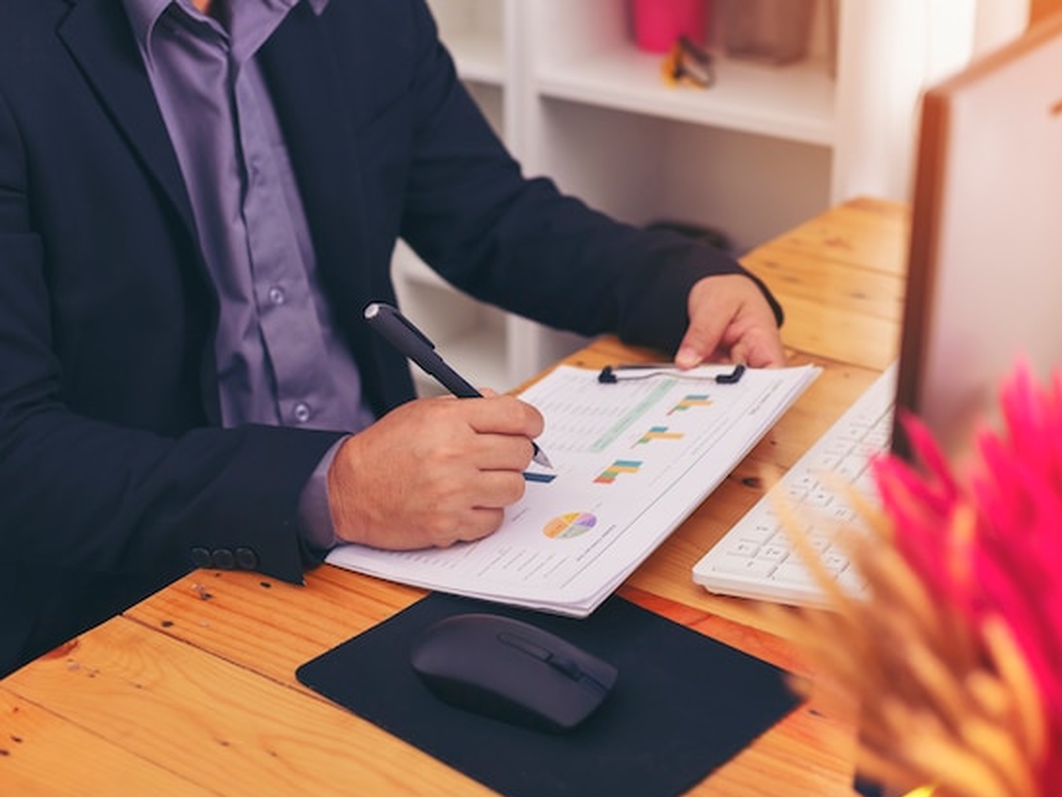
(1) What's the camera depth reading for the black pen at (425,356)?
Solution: 1.35m.
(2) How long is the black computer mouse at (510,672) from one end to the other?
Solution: 0.10m.
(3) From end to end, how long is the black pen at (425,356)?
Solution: 0.14m.
